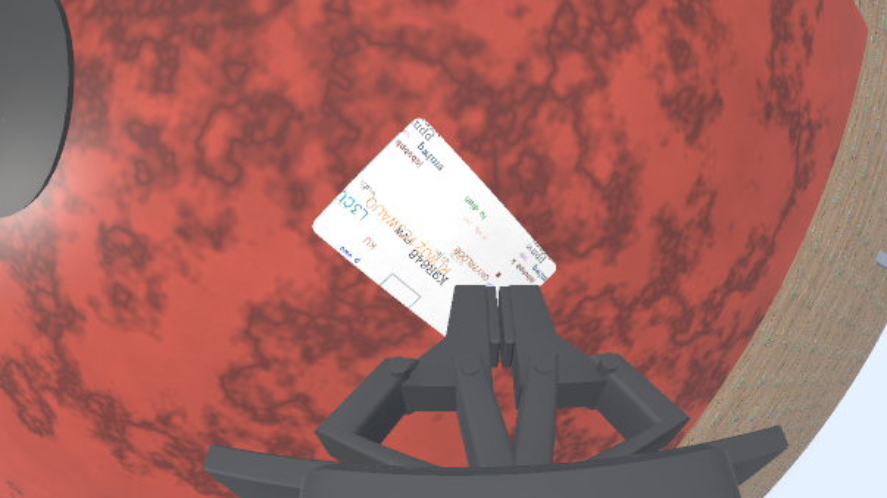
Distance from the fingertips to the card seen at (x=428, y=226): 4.8 centimeters.
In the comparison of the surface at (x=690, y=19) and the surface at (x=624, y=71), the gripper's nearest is the surface at (x=624, y=71).
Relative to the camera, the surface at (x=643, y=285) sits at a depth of 19.4 centimeters.
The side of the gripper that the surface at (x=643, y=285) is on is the right.
